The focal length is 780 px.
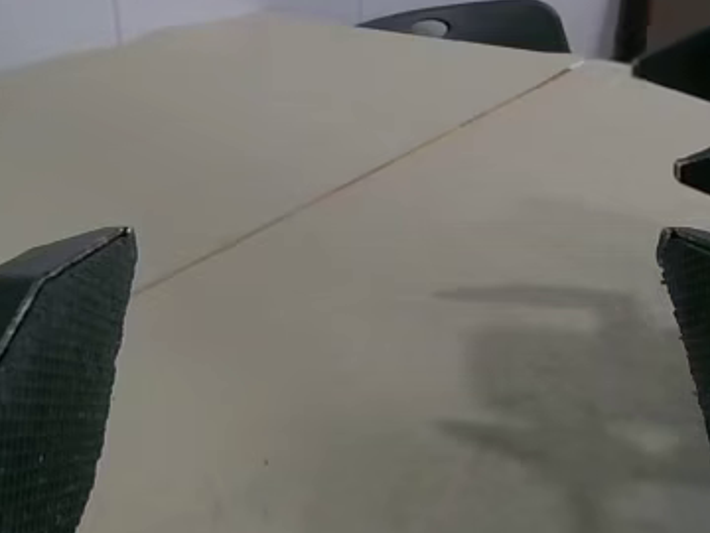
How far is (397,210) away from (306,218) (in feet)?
0.151

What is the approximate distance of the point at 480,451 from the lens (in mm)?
236

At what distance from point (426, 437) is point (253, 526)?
5.9 cm

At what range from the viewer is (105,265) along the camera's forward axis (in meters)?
0.092

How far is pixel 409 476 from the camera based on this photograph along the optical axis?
22.7 cm

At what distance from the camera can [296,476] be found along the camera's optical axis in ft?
0.744

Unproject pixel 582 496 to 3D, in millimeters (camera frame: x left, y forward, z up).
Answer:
(-61, 220, -62)

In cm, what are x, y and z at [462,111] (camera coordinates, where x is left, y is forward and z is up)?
(-7.4, 53.5, 10.8)

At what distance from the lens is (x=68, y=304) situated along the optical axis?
8.1 cm

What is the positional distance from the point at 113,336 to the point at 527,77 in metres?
0.572

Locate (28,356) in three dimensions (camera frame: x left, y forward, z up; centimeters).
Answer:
(3.0, 7.1, -0.8)

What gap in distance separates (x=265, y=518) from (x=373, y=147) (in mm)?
292

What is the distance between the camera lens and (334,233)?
1.200 feet

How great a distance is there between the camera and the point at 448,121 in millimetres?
517

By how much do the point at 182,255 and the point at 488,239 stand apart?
138 mm

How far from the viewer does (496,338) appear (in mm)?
287

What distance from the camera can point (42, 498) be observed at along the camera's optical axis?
7.5 centimetres
